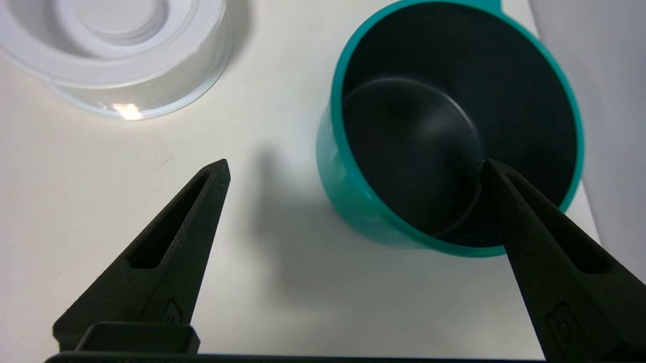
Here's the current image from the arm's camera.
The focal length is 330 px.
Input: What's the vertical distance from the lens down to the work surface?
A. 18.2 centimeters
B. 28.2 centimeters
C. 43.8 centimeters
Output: A. 18.2 centimeters
